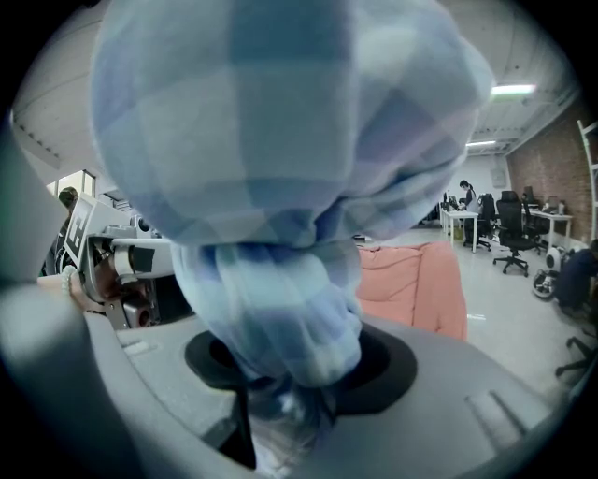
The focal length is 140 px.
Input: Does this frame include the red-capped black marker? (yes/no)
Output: no
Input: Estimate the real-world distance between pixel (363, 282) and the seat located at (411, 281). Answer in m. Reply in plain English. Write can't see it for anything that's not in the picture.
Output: Straight line: 0.205 m.
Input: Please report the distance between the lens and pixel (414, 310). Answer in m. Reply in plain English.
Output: It's 0.440 m away.
